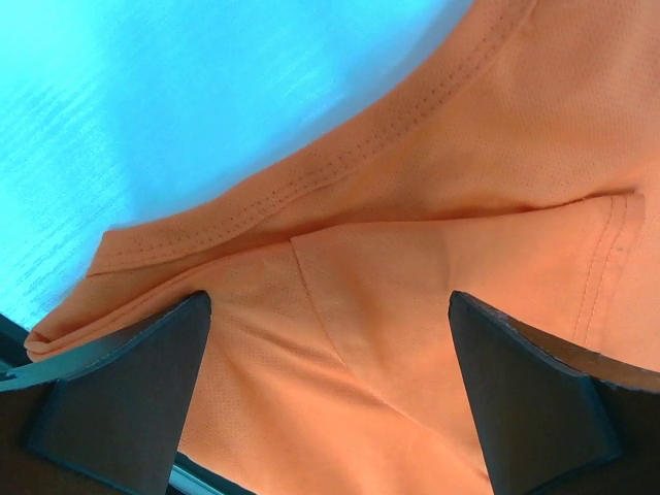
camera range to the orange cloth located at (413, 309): 6.2 inches
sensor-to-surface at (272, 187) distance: 5.2 inches
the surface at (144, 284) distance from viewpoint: 5.6 inches
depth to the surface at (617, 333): 7.3 inches
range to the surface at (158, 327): 4.2 inches
